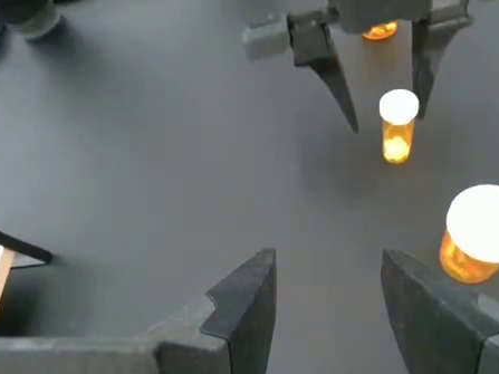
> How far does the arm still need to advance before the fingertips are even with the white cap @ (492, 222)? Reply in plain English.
The gripper's remaining advance to be level with the white cap @ (492, 222) is 9.1cm.
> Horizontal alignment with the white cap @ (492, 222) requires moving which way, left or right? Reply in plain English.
Aligning the TCP with the white cap @ (492, 222) requires a shift to the right.
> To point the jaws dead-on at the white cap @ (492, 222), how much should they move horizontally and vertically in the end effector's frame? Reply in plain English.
Aligning the claw with the white cap @ (492, 222) in gripper coordinates takes 10.2cm right and 2.3cm down.
